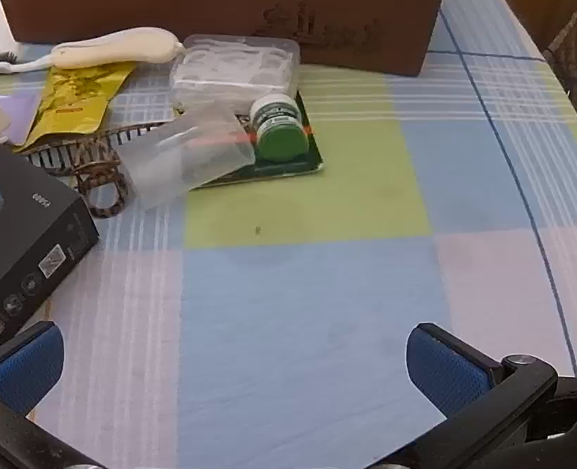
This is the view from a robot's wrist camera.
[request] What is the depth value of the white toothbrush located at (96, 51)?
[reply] About 34.5 centimeters
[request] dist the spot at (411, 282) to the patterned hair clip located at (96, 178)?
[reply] About 19.2 centimeters
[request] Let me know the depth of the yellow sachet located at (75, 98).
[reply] About 33.4 centimeters
